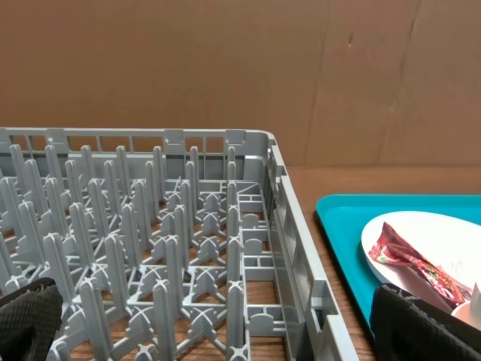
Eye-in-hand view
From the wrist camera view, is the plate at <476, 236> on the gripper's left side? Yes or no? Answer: no
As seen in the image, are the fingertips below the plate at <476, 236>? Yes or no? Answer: Yes.
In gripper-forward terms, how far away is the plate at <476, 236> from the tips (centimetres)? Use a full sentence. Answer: The gripper's remaining advance to be level with the plate at <476, 236> is 25.6 cm.
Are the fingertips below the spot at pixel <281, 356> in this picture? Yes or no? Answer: No.
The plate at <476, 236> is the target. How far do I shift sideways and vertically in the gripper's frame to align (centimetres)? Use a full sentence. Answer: The sideways and vertical offset from the gripper's axis to the plate at <476, 236> is 31.8 cm to the right and 16.2 cm down.
